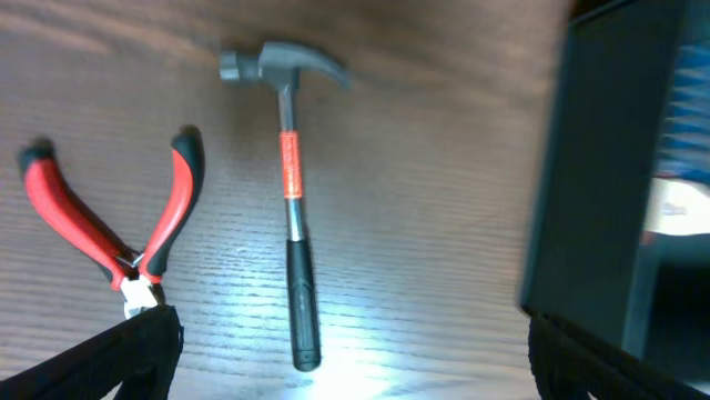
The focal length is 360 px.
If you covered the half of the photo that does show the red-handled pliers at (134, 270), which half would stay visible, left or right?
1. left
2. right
2
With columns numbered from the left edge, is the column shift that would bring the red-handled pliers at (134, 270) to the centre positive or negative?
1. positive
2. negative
1
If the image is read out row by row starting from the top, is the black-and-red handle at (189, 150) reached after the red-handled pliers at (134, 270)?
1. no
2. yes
1
